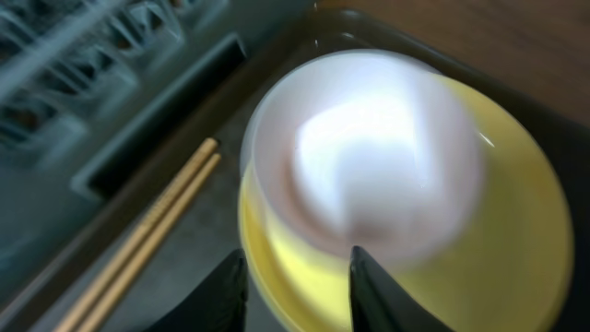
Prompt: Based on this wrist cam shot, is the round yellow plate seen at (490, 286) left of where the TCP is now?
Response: no

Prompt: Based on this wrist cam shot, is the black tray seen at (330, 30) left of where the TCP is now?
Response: no

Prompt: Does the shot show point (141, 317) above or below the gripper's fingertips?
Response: below

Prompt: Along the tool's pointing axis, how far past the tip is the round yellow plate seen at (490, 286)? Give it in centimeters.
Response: ~5.2 centimeters

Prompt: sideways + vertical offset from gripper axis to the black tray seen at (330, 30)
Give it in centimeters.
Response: right by 3.0 centimeters, then up by 6.9 centimeters

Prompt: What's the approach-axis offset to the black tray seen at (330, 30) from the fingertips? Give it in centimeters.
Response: ~19.7 centimeters

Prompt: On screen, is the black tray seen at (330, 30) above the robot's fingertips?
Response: yes

